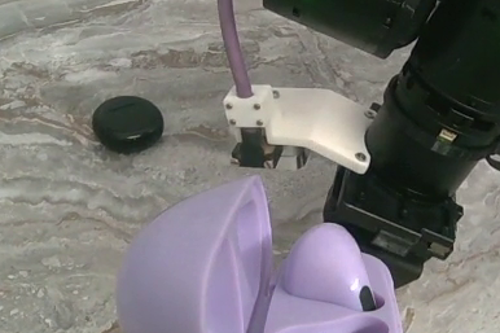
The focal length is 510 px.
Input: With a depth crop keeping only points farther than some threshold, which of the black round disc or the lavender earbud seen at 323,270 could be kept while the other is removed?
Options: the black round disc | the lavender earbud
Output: the black round disc
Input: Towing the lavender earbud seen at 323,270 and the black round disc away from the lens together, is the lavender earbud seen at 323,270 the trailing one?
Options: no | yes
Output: yes
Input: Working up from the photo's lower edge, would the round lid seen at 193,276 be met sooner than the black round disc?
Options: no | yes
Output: yes
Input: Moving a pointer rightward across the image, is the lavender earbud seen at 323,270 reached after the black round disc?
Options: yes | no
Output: yes
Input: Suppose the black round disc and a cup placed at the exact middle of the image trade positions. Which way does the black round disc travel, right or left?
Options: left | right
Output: right
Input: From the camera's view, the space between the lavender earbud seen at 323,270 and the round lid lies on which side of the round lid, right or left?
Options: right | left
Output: right
